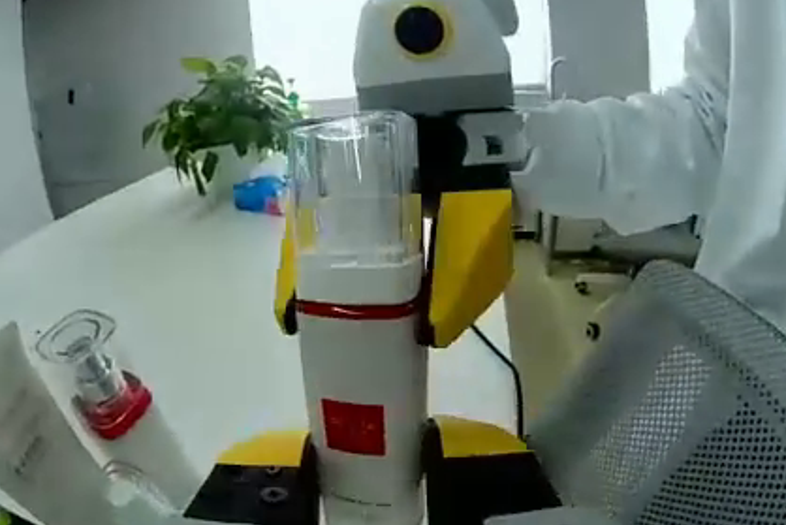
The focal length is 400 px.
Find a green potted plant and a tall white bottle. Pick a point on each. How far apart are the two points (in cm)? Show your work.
Green potted plant: pixel (217, 130), depth ≈ 81.9 cm
Tall white bottle: pixel (358, 224), depth ≈ 8.4 cm
Gap across the image ≈ 41.0 cm
Depth gap = 81.9 - 8.4 = 73.5 cm
Total distance = √(gap across the image² + depth gap²) = √(41.0² + 73.5²) = 84.2 cm
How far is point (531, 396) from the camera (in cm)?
121.3
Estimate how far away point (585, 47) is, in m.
1.830
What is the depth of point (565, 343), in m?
1.431
